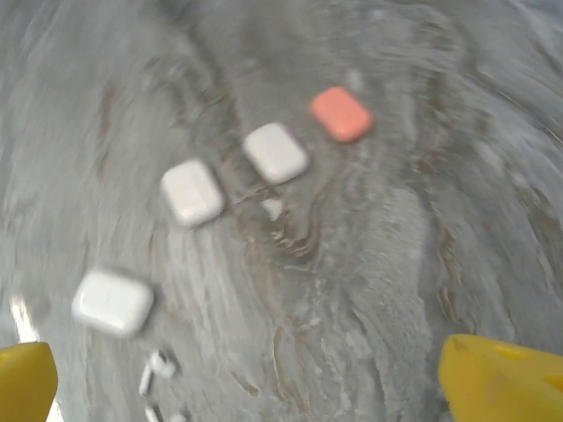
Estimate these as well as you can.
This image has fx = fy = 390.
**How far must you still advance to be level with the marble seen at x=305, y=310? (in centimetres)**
Still 17.8 cm.

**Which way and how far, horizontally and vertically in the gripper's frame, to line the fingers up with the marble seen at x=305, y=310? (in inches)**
It's 1.9 in right and 5.5 in down in the gripper's frame.

